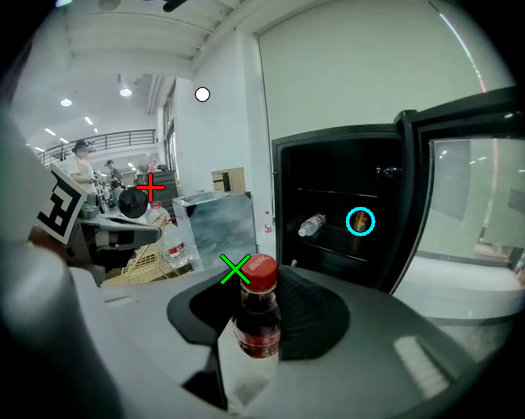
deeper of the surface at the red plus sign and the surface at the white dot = The surface at the red plus sign.
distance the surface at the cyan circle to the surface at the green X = 56.6 cm.
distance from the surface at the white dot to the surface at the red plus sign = 158.2 cm.
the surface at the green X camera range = 9.3 cm.
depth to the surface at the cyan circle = 44.1 cm.
